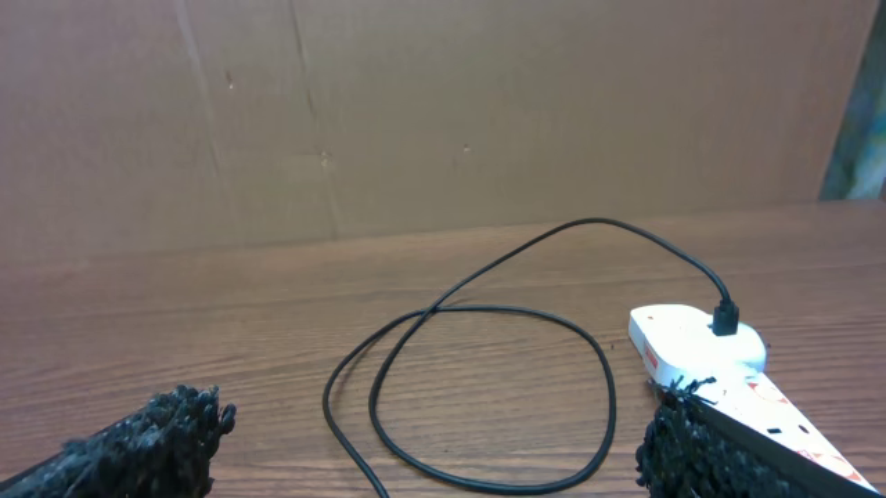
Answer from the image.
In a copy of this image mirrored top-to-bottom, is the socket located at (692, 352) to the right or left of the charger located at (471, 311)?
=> right
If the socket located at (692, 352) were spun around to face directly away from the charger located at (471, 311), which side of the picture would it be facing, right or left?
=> right
